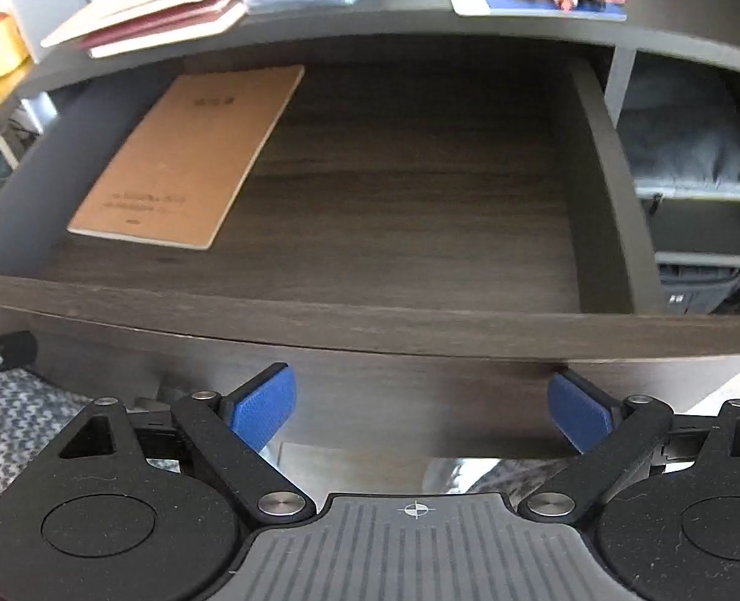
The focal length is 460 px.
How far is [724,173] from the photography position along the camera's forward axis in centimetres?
40.7

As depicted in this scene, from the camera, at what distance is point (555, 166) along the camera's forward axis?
0.339 metres

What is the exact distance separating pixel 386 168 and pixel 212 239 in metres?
0.153

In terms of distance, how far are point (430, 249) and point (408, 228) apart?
2.5cm

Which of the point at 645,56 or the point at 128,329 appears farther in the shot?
the point at 645,56

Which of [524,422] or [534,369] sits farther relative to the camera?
[524,422]

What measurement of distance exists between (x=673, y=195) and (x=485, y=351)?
45.8 centimetres

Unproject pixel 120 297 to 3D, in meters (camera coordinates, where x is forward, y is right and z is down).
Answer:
(0.153, -0.094, 0.000)

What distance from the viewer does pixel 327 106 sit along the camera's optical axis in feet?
1.377

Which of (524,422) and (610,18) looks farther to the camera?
(610,18)

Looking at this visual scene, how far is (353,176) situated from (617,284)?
0.232 metres

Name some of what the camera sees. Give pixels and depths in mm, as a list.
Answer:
- dark tabletop (657, 39): 222 mm

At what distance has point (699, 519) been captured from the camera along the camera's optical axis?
4.6 cm

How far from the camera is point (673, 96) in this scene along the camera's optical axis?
1.547ft

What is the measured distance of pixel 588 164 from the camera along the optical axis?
25.6cm

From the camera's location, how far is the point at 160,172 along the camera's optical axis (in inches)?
15.73

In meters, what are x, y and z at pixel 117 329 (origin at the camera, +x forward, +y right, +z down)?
(0.147, -0.092, 0.012)

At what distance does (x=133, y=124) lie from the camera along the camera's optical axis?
463 millimetres
